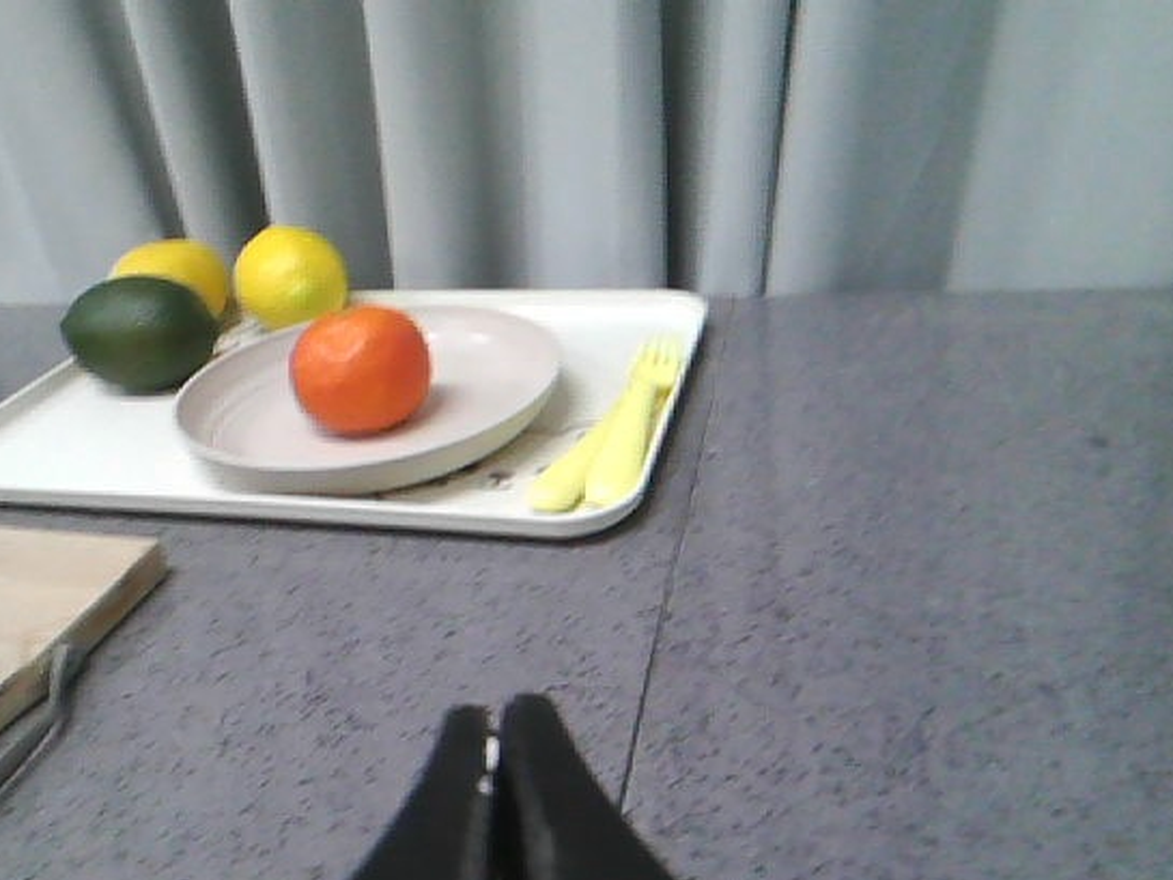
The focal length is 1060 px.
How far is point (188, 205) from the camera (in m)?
0.753
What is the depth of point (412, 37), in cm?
65.3
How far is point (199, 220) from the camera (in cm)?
75.7
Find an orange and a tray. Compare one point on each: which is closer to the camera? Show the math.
Orange: at (358, 364), depth: about 50.4 cm
Tray: at (72, 442), depth: about 57.8 cm
Comparison: 50.4 < 57.8
Closer to the camera: orange
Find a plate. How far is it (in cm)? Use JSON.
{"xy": [496, 364], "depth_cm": 60.2}
